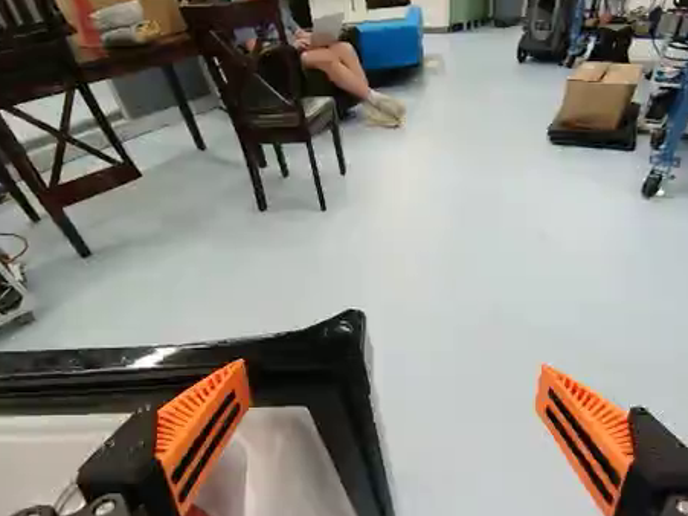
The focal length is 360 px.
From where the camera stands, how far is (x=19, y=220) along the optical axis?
95.50 inches

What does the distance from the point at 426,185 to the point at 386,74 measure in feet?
8.937

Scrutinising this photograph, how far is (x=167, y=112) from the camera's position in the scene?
3676 mm

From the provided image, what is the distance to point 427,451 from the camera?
0.860 meters

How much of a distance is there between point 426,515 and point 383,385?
0.366 metres

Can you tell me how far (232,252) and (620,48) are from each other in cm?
383.2

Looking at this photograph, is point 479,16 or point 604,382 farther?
point 479,16

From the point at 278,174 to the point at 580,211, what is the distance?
1752 mm

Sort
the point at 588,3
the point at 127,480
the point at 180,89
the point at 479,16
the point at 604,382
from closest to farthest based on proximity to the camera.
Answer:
the point at 127,480, the point at 604,382, the point at 180,89, the point at 588,3, the point at 479,16

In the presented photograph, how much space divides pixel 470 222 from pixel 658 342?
901mm

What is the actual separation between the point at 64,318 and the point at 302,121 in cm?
126.0

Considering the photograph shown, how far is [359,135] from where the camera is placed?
2.828 m

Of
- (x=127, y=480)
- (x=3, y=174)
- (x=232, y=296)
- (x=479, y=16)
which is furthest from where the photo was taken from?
(x=479, y=16)

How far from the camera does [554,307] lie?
116.7 cm

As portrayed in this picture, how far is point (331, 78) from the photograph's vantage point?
2.725m

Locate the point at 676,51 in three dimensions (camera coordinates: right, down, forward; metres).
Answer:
(2.628, -1.656, 2.636)

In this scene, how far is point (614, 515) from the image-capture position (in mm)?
100

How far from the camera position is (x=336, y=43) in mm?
2678

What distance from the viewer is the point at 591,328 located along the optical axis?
1.065 metres

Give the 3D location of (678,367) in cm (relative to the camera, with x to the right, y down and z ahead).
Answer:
(96.7, 31.3, 89.8)

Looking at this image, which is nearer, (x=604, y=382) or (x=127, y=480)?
(x=127, y=480)

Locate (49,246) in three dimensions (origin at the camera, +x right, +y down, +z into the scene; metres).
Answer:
(-1.495, -0.048, 2.107)

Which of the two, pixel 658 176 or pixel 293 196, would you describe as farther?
pixel 293 196
